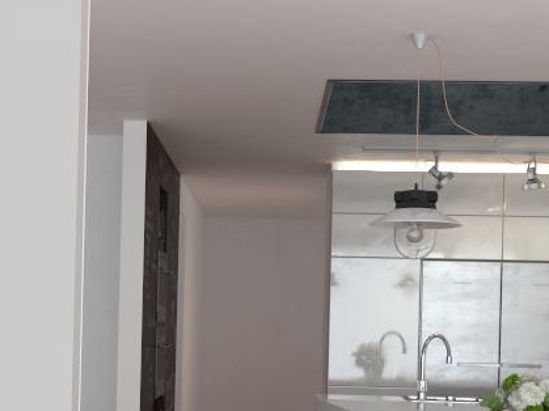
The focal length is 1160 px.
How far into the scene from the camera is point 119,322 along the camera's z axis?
6729 millimetres

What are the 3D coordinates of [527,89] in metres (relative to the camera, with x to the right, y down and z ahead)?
(1.50, -0.68, 7.17)

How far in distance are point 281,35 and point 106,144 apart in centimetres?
280

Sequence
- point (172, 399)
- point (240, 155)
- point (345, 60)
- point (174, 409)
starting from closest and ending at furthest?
point (345, 60), point (240, 155), point (172, 399), point (174, 409)

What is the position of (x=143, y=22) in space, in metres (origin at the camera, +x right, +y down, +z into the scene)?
(-0.52, -0.71, 4.63)

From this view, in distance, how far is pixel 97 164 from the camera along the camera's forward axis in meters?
7.37

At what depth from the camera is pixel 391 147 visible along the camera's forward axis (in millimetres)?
7654

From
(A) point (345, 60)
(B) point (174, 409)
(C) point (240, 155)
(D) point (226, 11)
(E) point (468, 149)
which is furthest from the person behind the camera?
(B) point (174, 409)

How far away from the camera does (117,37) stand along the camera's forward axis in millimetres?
4865

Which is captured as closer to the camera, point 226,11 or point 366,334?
point 226,11

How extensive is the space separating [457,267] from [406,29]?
12.6 ft

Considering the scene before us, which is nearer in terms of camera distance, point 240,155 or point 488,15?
point 488,15

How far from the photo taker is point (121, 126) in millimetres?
7040

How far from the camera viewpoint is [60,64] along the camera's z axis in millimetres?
2366

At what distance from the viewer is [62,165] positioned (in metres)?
2.34

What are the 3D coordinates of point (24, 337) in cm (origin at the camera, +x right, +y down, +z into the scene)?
(-51, 26, 231)

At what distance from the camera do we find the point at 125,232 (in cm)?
678

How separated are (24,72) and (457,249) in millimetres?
6222

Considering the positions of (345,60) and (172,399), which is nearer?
(345,60)

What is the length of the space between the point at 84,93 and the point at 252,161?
6.06 m

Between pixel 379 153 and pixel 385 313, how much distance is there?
1139 millimetres

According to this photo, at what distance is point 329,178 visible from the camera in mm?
8754

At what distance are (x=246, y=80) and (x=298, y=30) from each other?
0.99 m
